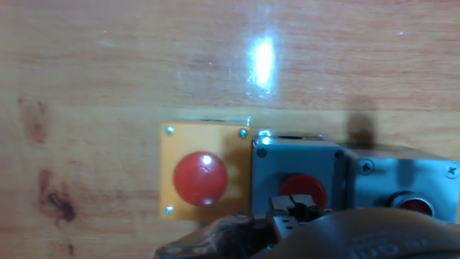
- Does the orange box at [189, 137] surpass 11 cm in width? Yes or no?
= no
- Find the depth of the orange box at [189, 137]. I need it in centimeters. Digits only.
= 25.4
